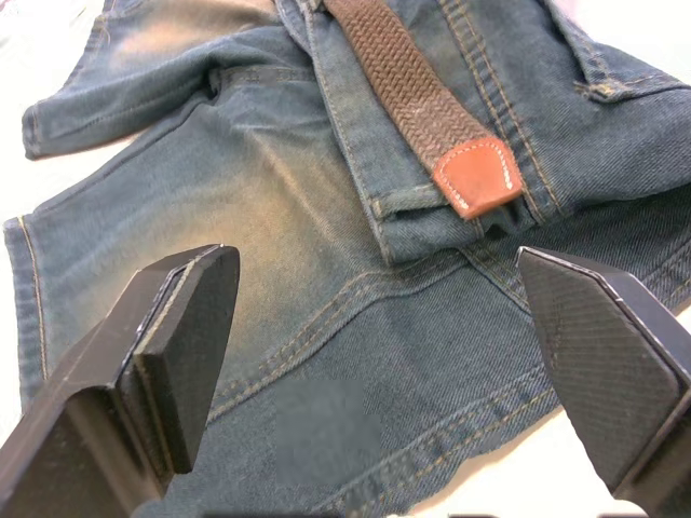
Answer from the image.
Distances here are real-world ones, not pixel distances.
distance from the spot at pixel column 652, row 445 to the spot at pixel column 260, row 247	190 mm
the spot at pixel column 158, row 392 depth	65 mm
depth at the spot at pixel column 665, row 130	140 mm
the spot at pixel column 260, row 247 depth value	227 mm
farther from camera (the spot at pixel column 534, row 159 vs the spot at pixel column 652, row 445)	The spot at pixel column 534, row 159
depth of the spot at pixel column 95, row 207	285 mm
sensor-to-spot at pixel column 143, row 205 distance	273 mm
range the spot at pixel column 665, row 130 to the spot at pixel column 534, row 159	41 mm
